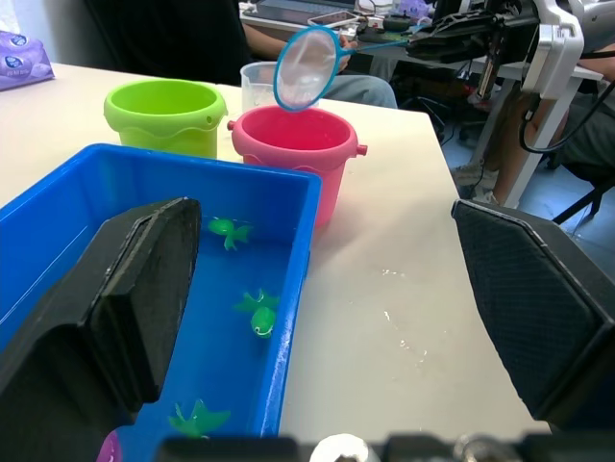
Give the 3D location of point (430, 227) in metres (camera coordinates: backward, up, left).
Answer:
(-0.385, 0.000, -0.126)

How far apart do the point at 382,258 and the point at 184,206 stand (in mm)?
274

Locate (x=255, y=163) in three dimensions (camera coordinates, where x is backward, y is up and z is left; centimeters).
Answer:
(-31.2, 5.3, 4.3)

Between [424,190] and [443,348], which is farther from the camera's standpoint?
[424,190]

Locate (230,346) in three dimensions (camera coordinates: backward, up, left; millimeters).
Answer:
(-232, -73, 48)

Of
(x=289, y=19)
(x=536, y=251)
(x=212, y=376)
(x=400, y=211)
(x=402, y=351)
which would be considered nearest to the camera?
(x=536, y=251)

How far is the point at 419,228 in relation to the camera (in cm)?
38.1

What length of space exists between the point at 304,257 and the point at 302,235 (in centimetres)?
1.8

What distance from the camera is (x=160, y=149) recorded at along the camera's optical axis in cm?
33.8

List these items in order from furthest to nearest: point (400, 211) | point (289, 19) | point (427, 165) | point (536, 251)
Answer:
point (289, 19) → point (427, 165) → point (400, 211) → point (536, 251)

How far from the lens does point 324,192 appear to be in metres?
0.331

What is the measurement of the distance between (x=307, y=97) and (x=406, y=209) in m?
0.157

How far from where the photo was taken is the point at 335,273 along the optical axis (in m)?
0.317

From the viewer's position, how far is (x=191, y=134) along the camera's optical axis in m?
0.339

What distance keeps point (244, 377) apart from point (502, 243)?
181 millimetres

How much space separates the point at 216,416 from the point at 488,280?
16.9cm

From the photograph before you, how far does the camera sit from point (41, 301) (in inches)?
2.19

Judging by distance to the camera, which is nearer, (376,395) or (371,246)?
(376,395)

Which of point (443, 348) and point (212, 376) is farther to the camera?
point (443, 348)

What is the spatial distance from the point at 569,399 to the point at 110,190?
328 millimetres

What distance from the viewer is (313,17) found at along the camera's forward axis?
1.283 meters

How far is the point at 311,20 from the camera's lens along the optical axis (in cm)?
123.6

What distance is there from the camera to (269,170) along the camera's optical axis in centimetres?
29.0
